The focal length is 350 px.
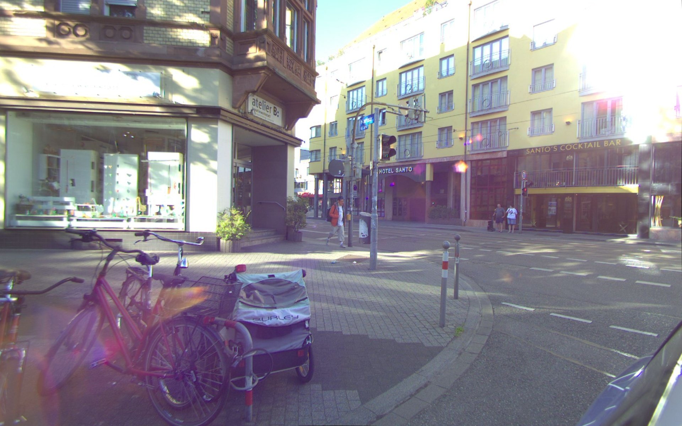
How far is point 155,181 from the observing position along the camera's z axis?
366 inches

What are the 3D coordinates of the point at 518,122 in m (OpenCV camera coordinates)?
(12.22, -5.59, 23.74)

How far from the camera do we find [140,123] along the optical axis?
8820 mm

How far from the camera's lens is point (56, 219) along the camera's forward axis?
910 centimetres

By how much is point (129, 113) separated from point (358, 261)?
6540 millimetres

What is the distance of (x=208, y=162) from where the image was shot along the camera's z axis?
873 cm

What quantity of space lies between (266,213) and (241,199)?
0.97 metres

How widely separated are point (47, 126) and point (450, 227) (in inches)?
878

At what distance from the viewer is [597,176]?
2020 centimetres

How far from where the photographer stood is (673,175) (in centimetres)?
1829

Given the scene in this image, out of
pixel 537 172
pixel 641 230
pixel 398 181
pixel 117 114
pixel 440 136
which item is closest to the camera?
pixel 117 114

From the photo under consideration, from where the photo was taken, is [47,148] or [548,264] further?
[47,148]

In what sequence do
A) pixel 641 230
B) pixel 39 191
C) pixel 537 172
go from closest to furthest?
pixel 39 191 → pixel 641 230 → pixel 537 172

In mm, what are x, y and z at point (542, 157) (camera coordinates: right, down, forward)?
(13347, -3240, 22811)

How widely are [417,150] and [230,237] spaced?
2412 cm

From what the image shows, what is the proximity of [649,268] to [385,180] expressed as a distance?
94.5 ft

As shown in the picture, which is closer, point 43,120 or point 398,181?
point 43,120

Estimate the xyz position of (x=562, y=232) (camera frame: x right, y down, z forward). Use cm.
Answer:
(1339, 136, 2088)

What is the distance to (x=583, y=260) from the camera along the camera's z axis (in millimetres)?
9356

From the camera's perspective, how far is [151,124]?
896 cm

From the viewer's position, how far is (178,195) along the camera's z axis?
29.9 feet

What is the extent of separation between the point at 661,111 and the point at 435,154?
13571 millimetres

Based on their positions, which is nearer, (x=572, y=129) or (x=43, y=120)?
(x=43, y=120)
